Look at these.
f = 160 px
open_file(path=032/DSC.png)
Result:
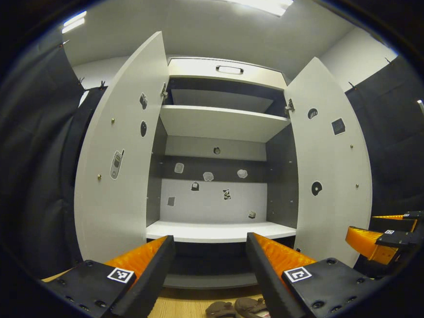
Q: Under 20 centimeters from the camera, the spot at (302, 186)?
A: No
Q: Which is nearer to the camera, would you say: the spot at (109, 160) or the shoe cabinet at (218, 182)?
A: The spot at (109, 160), I think.
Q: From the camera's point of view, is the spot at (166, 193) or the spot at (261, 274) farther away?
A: the spot at (166, 193)
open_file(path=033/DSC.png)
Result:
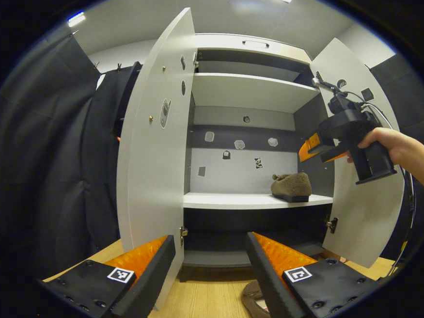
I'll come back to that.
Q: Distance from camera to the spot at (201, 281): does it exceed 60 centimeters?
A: No
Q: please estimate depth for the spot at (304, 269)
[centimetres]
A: I'd estimate 5.8 centimeters.
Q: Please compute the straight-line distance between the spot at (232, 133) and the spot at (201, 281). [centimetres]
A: I'd say 71.1 centimeters.
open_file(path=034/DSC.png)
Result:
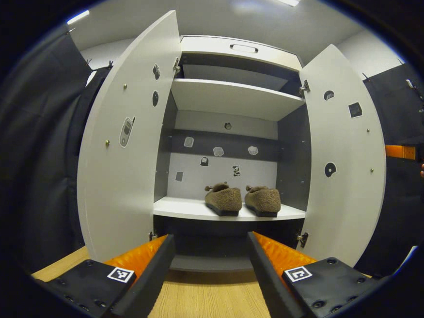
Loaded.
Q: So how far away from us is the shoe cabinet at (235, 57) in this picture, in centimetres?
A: Its depth is about 48.2 centimeters.
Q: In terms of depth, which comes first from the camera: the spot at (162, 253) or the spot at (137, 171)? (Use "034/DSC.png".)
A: Closer: the spot at (162, 253)
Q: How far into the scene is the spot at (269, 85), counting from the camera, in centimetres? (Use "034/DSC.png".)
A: Looks like 66.0 centimeters.
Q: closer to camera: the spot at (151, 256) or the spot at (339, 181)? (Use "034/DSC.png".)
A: I'd say the spot at (151, 256).
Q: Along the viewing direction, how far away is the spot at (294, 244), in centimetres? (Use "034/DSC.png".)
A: Around 43.0 centimeters.
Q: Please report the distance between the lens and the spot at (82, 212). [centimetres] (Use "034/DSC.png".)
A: Depth: 12.5 centimeters.
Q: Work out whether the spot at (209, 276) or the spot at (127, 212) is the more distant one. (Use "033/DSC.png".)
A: My answer is the spot at (209, 276).
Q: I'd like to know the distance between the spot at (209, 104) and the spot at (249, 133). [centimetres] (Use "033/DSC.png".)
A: Roughly 25.4 centimeters in a straight line.
